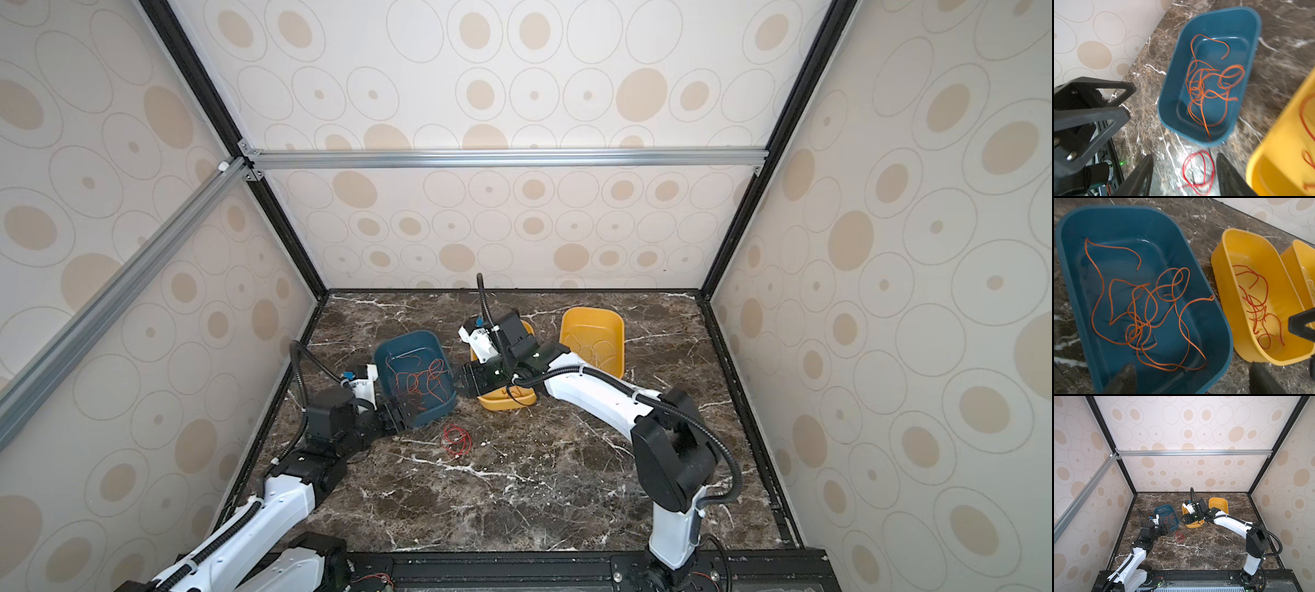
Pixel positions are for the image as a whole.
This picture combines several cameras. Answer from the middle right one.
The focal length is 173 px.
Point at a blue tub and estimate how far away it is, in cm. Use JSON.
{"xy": [1119, 227], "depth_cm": 26.6}
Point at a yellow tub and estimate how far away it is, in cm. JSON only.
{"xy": [1246, 245], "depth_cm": 40.6}
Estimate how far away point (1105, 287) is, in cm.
24.3
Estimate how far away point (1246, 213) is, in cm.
60.5
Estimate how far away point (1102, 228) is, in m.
0.250
